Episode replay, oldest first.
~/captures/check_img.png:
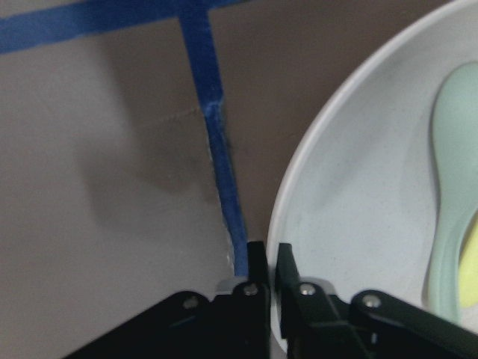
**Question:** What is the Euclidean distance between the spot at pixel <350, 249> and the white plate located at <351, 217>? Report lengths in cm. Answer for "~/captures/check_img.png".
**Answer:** 1.9

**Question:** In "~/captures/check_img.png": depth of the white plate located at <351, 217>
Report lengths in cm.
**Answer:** 17.6

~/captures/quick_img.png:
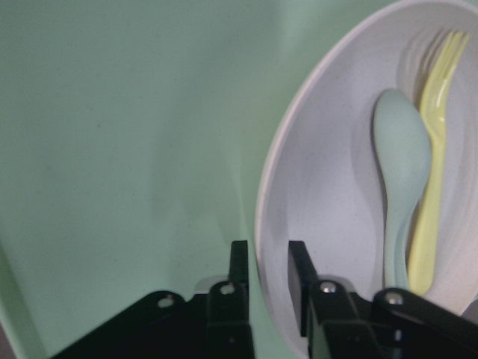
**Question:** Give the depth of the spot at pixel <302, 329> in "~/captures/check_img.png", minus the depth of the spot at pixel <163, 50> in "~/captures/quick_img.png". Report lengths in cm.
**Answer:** -3.5

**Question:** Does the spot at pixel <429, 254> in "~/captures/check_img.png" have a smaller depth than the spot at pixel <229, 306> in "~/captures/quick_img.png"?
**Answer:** no

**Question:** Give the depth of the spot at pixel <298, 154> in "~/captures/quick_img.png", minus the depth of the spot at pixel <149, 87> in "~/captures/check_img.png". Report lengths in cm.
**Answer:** 3.8

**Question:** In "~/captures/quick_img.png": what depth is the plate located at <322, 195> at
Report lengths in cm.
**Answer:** 18.0

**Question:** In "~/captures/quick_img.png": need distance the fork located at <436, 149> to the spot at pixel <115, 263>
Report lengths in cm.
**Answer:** 18.0

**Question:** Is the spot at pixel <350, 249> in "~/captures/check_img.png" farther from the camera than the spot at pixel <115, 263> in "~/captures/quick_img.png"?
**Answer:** yes

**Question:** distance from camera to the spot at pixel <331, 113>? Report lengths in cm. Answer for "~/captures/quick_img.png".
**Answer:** 17.0

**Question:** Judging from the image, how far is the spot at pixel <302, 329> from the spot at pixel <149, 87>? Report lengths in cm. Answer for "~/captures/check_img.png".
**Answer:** 9.7

